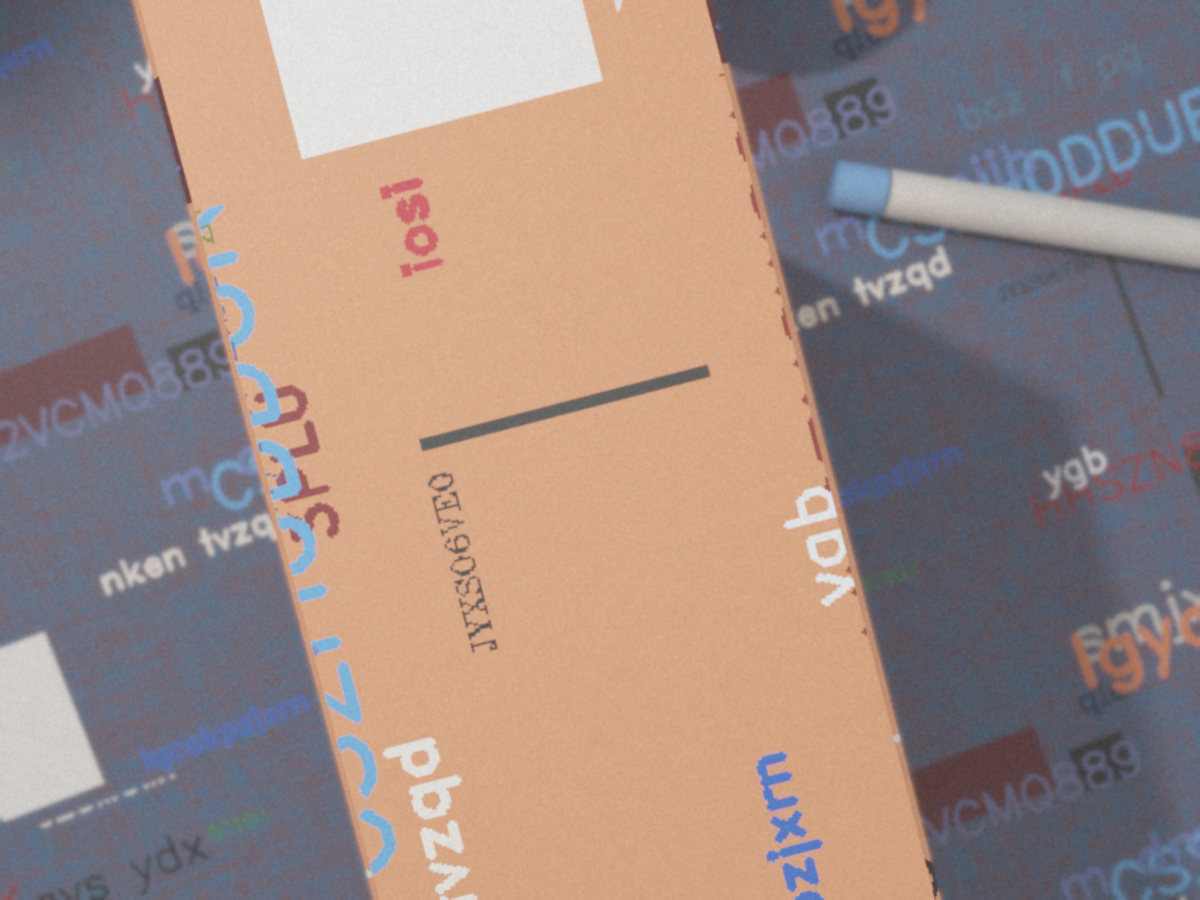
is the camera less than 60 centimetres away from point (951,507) Yes.
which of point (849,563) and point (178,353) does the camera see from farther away Point (178,353).
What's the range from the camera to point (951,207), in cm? 35.6 centimetres.
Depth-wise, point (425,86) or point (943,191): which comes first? Point (425,86).
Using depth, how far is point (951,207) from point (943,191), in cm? 0.4 centimetres.
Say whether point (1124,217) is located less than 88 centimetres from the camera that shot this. Yes.
